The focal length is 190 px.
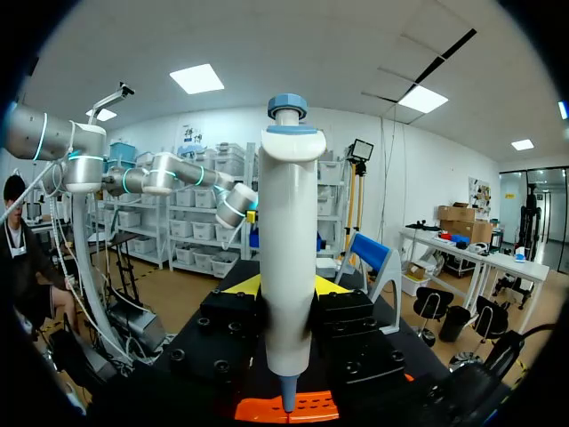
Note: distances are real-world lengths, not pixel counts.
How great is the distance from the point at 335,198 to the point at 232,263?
1628 millimetres

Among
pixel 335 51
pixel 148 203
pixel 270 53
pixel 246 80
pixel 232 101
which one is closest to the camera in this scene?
pixel 335 51

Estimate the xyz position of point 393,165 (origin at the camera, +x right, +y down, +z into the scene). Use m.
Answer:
(1.738, -0.701, 2.707)

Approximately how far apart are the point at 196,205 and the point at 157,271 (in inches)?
47.11

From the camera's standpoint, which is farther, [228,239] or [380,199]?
[380,199]

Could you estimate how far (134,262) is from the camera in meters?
2.195

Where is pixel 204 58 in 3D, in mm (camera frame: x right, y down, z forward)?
(-918, -1650, 1414)

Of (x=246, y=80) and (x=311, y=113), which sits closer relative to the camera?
(x=246, y=80)

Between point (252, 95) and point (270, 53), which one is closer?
point (270, 53)

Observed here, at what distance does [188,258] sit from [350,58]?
3186 millimetres

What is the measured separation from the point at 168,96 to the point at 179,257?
248.0 cm

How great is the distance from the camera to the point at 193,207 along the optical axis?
2.235 meters

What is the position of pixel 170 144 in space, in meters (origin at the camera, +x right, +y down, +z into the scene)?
(-2.101, -1.132, 2.721)

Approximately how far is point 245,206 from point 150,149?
3.373 meters

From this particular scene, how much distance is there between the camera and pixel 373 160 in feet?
8.858

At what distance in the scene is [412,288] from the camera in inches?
72.47

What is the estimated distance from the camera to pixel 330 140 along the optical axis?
8.857 feet

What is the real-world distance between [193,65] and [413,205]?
152.21 inches

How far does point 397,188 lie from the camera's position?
2718 mm

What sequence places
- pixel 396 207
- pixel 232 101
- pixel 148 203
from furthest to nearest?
pixel 396 207
pixel 232 101
pixel 148 203

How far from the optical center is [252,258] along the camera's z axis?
2.415 m

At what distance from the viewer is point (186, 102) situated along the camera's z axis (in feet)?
7.807

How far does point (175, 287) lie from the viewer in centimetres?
184.1
